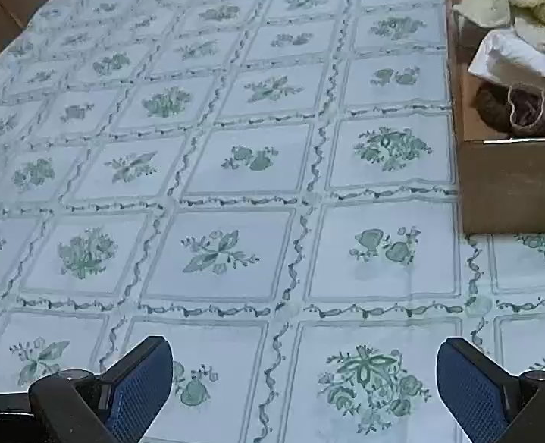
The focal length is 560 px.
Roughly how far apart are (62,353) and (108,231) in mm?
98

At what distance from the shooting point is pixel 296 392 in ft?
0.87

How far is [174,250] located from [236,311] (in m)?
0.07

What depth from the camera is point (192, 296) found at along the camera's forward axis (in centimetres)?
32.6

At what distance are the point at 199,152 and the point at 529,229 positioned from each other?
0.24 m

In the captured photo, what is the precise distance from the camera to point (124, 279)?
13.67 inches

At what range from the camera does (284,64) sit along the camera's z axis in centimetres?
48.5

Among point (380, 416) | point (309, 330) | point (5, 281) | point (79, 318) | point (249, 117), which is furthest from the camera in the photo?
point (249, 117)

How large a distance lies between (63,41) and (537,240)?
24.08 inches

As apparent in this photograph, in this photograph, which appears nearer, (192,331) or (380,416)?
(380,416)

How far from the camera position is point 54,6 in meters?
0.76

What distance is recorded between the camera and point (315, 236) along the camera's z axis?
1.094ft

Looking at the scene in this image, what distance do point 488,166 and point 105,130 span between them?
13.31 inches

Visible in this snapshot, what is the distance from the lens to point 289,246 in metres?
0.33

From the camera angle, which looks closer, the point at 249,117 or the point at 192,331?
the point at 192,331

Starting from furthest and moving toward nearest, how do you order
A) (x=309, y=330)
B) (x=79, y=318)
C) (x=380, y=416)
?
(x=79, y=318) > (x=309, y=330) > (x=380, y=416)

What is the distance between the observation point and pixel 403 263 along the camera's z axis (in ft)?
0.99

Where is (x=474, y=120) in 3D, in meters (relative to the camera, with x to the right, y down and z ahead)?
(0.138, -0.069, 0.367)

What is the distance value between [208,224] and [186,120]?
13.1 cm

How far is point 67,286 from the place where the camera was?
1.169ft

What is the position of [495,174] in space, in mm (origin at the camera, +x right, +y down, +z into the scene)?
(112, -23, 271)

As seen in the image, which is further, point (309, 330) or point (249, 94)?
point (249, 94)

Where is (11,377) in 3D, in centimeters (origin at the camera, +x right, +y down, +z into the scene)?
(-16.2, 9.6, 31.7)
